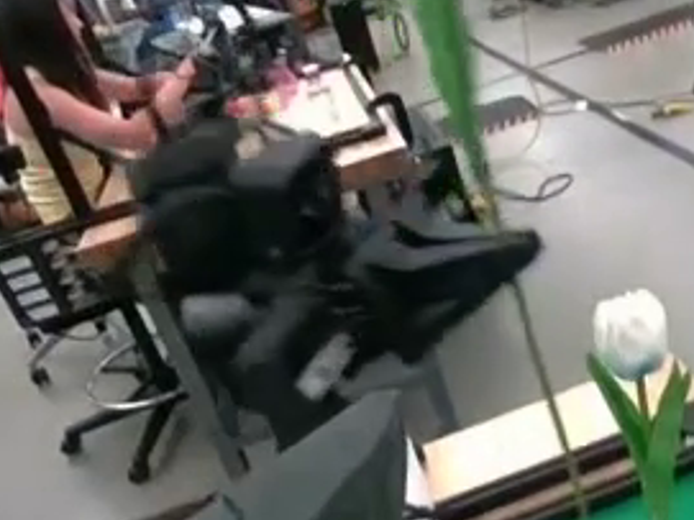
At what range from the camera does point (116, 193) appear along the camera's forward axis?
2210 mm

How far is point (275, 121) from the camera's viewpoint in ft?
8.049

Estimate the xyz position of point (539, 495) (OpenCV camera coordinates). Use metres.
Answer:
(0.190, 0.232, 0.790)

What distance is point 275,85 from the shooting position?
2889 millimetres

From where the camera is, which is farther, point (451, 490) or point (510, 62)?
point (510, 62)

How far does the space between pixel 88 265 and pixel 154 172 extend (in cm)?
167.1

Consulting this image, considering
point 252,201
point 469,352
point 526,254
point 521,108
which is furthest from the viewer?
point 521,108

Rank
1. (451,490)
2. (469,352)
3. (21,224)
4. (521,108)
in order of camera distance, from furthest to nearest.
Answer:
(521,108)
(469,352)
(21,224)
(451,490)

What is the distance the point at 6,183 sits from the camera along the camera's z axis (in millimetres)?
2277

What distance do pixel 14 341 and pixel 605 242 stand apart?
2606 millimetres

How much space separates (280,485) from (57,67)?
229.7 cm

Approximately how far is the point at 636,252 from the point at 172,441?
1715mm

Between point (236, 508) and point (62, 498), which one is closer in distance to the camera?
point (236, 508)

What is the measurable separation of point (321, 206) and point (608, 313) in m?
0.181

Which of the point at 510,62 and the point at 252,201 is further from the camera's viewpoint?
the point at 510,62

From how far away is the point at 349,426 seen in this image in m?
0.094

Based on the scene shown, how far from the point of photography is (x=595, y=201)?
11.185 ft

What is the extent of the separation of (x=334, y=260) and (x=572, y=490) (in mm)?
495

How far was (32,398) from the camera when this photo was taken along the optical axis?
3.355 m

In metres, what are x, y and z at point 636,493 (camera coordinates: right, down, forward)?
(0.280, 0.226, 0.763)

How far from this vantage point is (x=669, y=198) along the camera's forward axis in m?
3.213

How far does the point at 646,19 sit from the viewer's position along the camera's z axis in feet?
18.089

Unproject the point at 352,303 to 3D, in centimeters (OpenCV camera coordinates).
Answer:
(0.4, 2.0, 39.1)
